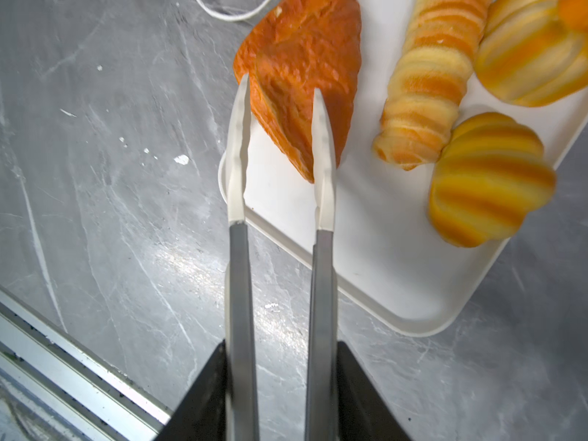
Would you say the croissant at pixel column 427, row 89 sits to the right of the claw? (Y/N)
Y.

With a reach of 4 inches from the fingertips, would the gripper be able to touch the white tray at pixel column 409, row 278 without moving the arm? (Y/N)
N.

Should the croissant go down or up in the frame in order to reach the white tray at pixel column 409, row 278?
Down.

